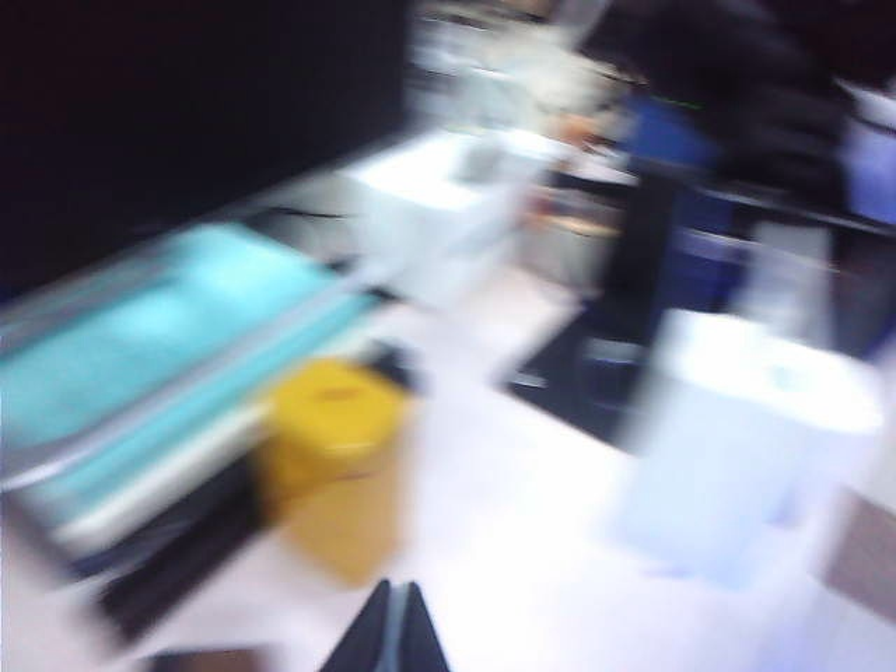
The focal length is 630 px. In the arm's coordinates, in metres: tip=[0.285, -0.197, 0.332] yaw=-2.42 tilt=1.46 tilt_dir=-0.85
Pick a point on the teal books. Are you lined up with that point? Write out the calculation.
Teal books: at (170, 338)
Spot straight below the gripper: below the image
Error right in the image ≈ -0.207 m
Error up in the image ≈ 0.321 m
Image right, in the arm's axes = (cos(yaw), sin(yaw)) = (cos(-2.42), sin(-2.42)) = (-0.751, -0.661)
Image up, in the arm's axes = (-sin(yaw), cos(yaw)) = (0.661, -0.751)
Move = error right * image right + error up * image up = -0.207 * (-0.751, -0.661) + 0.321 * (0.661, -0.751) = (0.368, -0.104) m
Goal = tip + move = (0.285, -0.197) + (0.368, -0.104) = (0.653, -0.301) m
Length of the move = sqrt(0.368^2 + (-0.104)^2) = 0.382 m
Lined up (within 0.02 m)? 0.382 >= 0.02, so no
